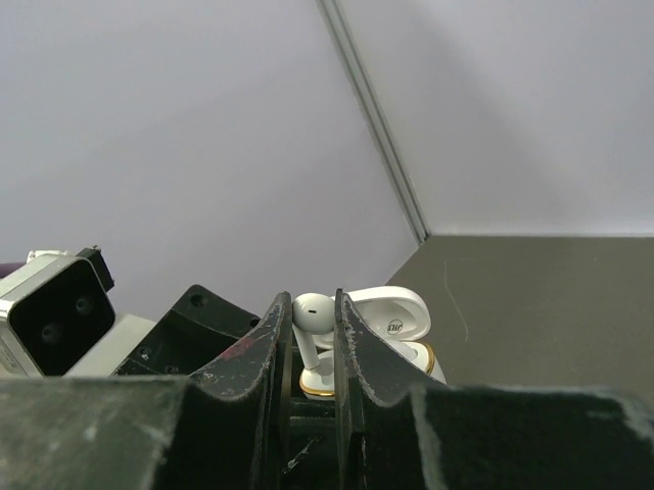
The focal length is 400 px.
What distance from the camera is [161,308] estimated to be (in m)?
0.589

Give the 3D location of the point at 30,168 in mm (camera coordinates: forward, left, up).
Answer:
(485, 364, 97)

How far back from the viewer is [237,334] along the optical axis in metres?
0.191

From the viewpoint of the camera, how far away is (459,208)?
0.847 metres

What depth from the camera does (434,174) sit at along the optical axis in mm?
841

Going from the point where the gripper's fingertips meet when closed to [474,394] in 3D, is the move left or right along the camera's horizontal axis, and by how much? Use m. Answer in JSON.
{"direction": "right", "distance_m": 0.016}

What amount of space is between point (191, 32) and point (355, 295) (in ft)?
1.985

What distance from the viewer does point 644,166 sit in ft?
1.897

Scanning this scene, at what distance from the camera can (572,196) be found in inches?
26.43

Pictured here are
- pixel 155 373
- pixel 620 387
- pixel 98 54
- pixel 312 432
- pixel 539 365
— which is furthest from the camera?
pixel 98 54

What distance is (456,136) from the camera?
0.756m

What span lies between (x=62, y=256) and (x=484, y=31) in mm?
668

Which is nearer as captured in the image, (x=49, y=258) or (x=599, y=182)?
(x=49, y=258)

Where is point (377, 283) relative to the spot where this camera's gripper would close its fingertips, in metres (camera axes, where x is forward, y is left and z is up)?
(0.722, -0.114, -0.056)

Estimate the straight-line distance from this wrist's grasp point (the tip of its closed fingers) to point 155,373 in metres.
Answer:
0.083

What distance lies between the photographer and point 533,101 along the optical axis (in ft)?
2.066

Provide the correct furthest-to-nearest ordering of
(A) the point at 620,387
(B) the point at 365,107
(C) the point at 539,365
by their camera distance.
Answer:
(B) the point at 365,107 > (C) the point at 539,365 > (A) the point at 620,387

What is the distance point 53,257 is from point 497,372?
19.66 inches

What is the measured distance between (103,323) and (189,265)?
1.429 feet

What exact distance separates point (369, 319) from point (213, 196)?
0.524m

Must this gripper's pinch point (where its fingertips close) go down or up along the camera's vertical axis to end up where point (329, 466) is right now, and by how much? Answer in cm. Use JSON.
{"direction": "down", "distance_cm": 6.5}

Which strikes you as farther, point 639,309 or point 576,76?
point 576,76

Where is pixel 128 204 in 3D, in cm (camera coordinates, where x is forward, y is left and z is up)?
(55.6, 27.7, 6.1)

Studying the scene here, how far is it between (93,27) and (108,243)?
0.941 feet

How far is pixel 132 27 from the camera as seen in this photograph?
551 millimetres

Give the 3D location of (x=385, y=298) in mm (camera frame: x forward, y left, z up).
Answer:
(153, -22, -19)
